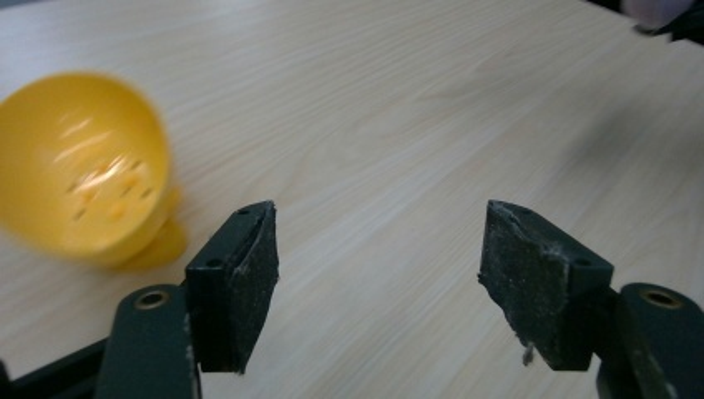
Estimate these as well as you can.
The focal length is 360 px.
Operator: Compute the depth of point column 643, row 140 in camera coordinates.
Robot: 30.8 cm.
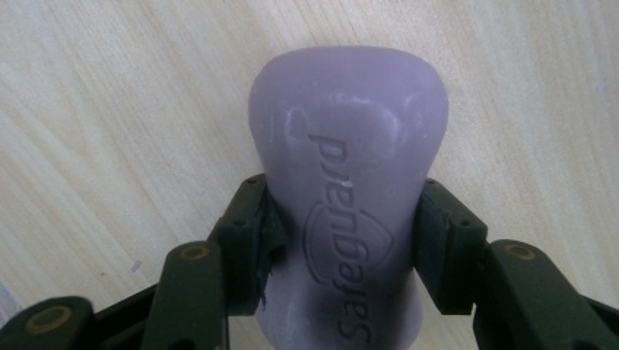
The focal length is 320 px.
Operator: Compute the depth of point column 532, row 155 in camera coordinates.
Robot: 11.2 cm.
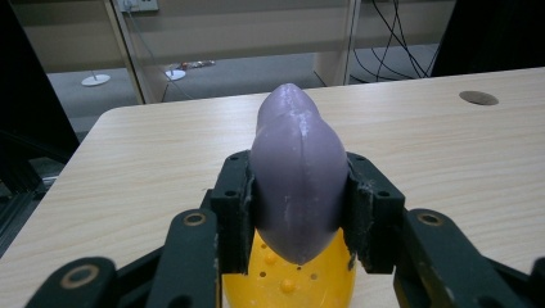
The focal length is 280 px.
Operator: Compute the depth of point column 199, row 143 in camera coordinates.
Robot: 33.6 cm.
